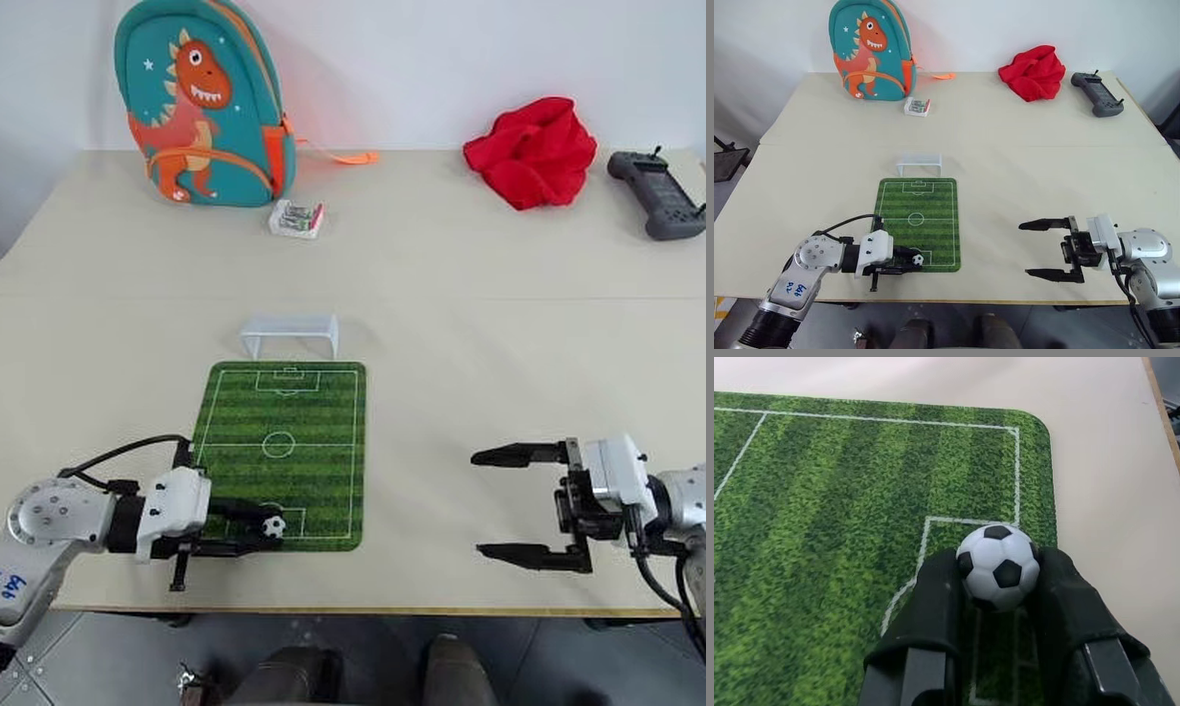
How far into the scene is the field mat @ x=806, y=562, counting from the camera, in inches? Answer in a sentence. From the viewpoint of this photo, the field mat @ x=806, y=562 is 4.5 inches away.
Is pixel x=885, y=398 or is the soccer ball @ x=998, y=567 the farther one from the camera? Answer in a sentence. Between the soccer ball @ x=998, y=567 and pixel x=885, y=398, the one that lies farther from the camera is pixel x=885, y=398.
Depth reading at pixel x=1162, y=659, in inches? Answer in a sentence. The z-distance from the camera to pixel x=1162, y=659 is 3.7 inches.
Tell me the distance from the viewpoint to pixel x=753, y=528. Measure in inches. Answer in a sentence. Looking through the camera, pixel x=753, y=528 is about 4.9 inches away.
how far is pixel x=1095, y=595 from the soccer ball @ x=998, y=567 in real life
Measure in inches. Answer in a sentence. The estimated distance from pixel x=1095, y=595 to the soccer ball @ x=998, y=567 is 0.9 inches.
Camera-to-pixel x=1017, y=437 range, in inches? Answer in a sentence. Relative to the camera, pixel x=1017, y=437 sits at a depth of 5.8 inches.
Is pixel x=774, y=460 located more distant from the camera compared to pixel x=1165, y=641? Yes or no? Yes.
Estimate the distance that separates the field mat @ x=806, y=562 and pixel x=753, y=528. Measure in inches. Answer in a sentence. The real-world distance between the field mat @ x=806, y=562 and pixel x=753, y=528 is approximately 1.0 inches.
